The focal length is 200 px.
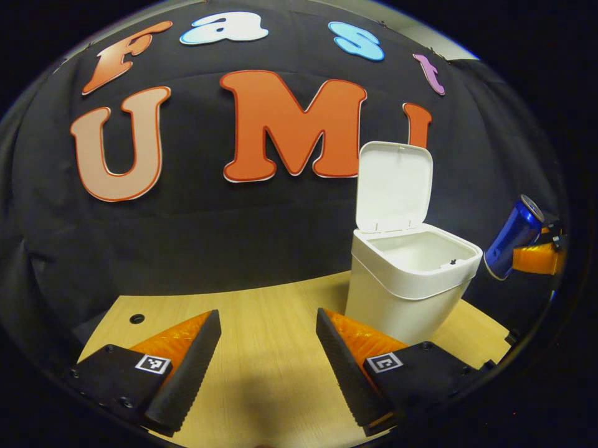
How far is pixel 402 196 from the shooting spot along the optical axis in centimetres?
39.1

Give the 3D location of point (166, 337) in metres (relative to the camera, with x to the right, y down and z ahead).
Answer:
(-0.076, 0.079, 0.082)

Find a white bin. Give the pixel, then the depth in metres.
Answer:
(406, 274), 0.210 metres

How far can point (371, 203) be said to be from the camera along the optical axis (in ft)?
1.25

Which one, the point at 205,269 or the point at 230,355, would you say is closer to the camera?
the point at 230,355

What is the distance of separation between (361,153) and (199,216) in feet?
1.27

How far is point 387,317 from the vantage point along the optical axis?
0.25 m

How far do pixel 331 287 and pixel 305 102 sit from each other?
0.59 metres

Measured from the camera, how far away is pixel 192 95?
1.055 feet

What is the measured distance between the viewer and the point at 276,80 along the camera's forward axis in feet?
1.18

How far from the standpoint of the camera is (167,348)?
0.234 feet

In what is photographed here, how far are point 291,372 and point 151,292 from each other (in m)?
0.49

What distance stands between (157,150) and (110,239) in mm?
318

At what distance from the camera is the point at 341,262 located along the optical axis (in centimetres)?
60.8

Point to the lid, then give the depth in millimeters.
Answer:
(392, 187), 380 millimeters

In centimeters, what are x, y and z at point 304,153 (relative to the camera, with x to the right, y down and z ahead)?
(1.7, -18.9, 44.6)

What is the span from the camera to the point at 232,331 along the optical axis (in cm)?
39.2

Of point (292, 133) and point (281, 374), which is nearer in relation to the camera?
point (281, 374)

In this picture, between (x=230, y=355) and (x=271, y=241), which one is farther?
(x=271, y=241)
